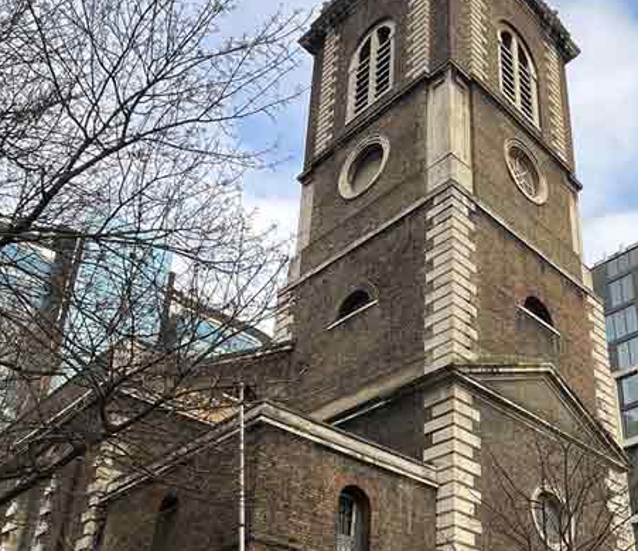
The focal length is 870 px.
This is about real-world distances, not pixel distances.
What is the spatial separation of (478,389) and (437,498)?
7.96 feet

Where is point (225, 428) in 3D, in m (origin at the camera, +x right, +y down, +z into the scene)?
(-1.61, 2.66, 15.25)

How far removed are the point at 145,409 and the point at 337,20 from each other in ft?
76.6

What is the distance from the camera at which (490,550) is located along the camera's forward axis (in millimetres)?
16668

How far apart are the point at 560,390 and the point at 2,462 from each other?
14176 mm

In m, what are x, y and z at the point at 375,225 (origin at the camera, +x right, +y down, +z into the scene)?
(1.49, -1.32, 22.60)

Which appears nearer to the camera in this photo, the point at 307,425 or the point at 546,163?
the point at 307,425

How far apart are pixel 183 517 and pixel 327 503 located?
3.09 meters

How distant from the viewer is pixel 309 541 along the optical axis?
567 inches

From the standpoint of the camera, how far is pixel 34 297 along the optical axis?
8669 mm

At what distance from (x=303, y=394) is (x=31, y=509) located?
25.9 ft

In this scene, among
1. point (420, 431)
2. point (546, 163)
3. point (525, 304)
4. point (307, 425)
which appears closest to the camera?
point (307, 425)

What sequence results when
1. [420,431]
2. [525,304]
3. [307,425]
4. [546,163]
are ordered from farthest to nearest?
1. [546,163]
2. [525,304]
3. [420,431]
4. [307,425]

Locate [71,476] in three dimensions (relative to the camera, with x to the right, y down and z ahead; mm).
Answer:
(-5923, 4829, 21236)

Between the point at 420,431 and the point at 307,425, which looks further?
the point at 420,431

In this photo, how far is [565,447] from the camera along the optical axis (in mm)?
18822

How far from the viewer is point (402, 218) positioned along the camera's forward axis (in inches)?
847

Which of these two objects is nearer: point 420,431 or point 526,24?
point 420,431

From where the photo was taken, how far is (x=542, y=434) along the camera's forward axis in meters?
19.1

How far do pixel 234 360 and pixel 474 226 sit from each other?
919 cm

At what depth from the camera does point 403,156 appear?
2315 cm

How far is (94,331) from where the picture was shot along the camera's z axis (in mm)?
8732

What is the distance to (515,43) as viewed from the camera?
2772cm
